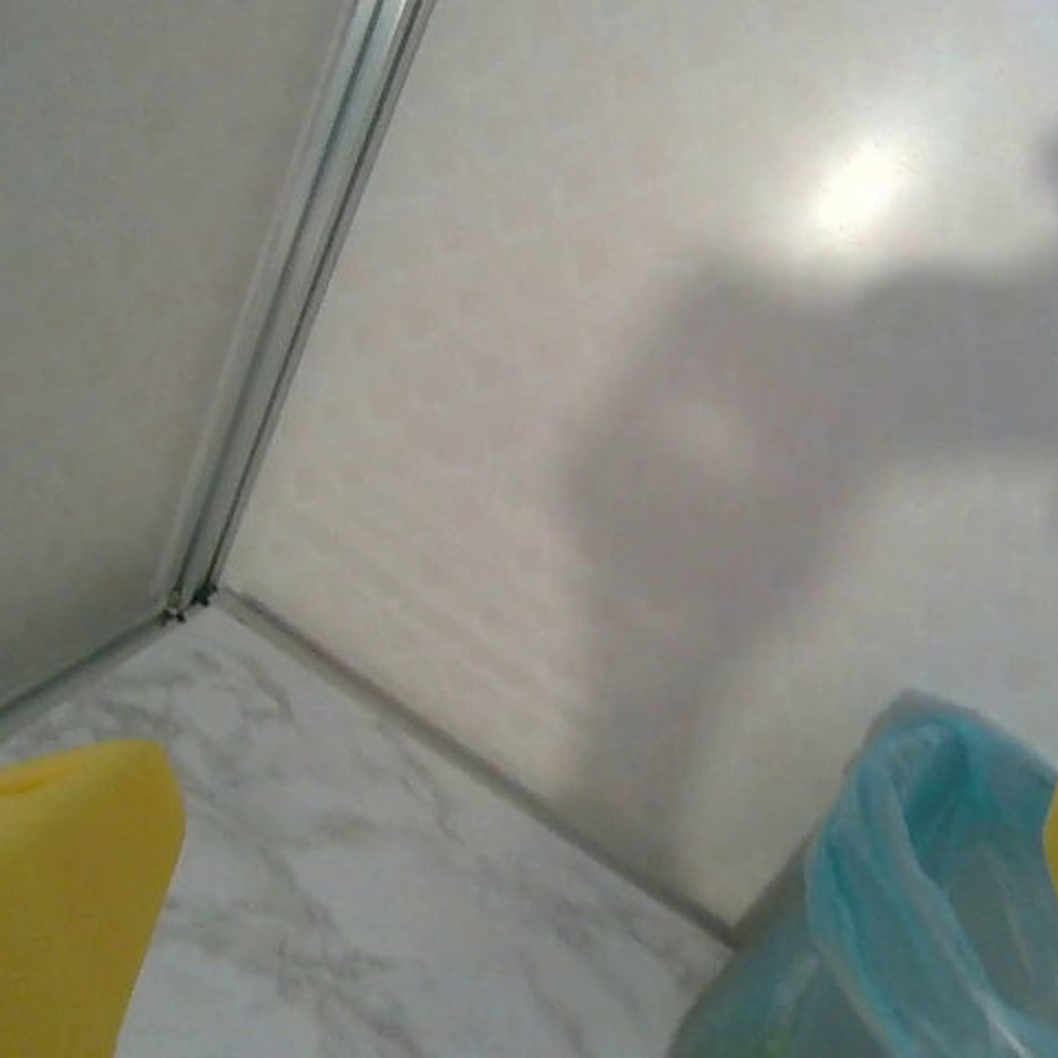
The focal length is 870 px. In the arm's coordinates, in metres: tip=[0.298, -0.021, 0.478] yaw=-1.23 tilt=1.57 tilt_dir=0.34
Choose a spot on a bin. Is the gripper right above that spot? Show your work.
Bin: pixel (920, 904)
Where the gripper would land: below the image
Gap right in the image ~ 0.254 m
Gap up in the image ~ 0.193 m
Image right, in the arm's axes = (cos(yaw), sin(yaw)) = (cos(-1.23), sin(-1.23)) = (0.334, -0.942)
Image up, in the arm's axes = (-sin(yaw), cos(yaw)) = (0.942, 0.334)
Move = gap right * image right + gap up * image up = 0.254 * (0.334, -0.942) + 0.193 * (0.942, 0.334) = (0.267, -0.175) m
Goal = tip + move = (0.298, -0.021) + (0.267, -0.175) = (0.565, -0.196) m
Length of the move = sqrt(0.267**2 + (-0.175)**2) = 0.319 m
Lined up (within 0.02 m)? 0.319 >= 0.02, so no
